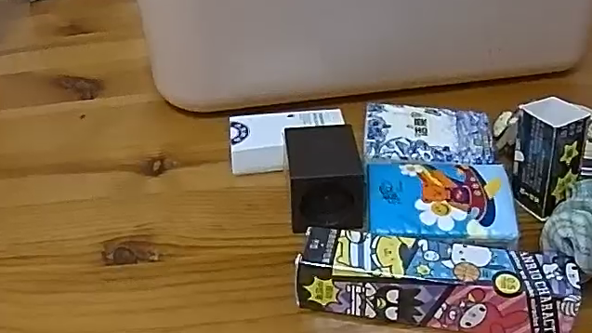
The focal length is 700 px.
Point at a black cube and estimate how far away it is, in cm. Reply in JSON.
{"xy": [322, 177], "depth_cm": 29.4}
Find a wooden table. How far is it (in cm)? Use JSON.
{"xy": [23, 308], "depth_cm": 28.6}
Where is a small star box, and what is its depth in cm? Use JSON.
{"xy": [548, 154], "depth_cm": 29.5}
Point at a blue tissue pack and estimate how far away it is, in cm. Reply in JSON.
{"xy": [440, 199], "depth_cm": 29.5}
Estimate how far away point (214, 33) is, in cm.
34.3
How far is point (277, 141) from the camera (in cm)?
34.5
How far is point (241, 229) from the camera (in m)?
0.32
